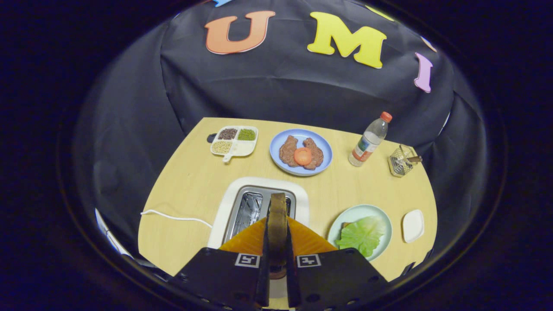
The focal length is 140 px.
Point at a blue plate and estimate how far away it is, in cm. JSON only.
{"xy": [302, 134], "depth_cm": 50.7}
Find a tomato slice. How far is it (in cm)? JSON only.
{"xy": [302, 153], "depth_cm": 42.7}
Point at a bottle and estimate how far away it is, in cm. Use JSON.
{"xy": [373, 136], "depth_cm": 33.3}
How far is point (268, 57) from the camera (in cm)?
42.3
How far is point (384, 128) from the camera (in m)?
0.302
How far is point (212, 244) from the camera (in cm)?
12.6
